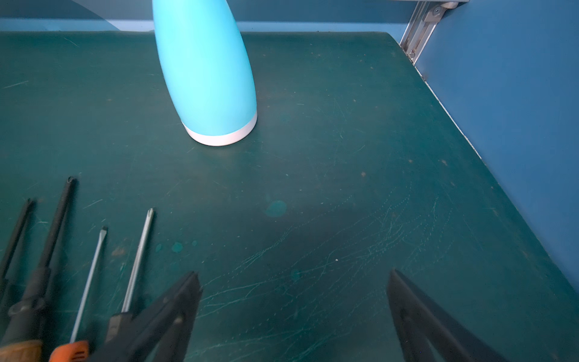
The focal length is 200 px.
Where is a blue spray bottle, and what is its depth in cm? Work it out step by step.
Location: (207, 78)
Opposite edges: (164, 78), (249, 59)
Size in pixels = sqrt((249 - 164)^2 + (78 - 59)^2) = 87 px
Physical size ≈ 7.7 cm
Distance from the camera = focal length * physical size / size in pixels = 200 * 7.7 / 87 = 17.7 cm
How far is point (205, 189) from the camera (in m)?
0.198
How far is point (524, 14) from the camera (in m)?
0.246
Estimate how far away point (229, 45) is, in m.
0.165
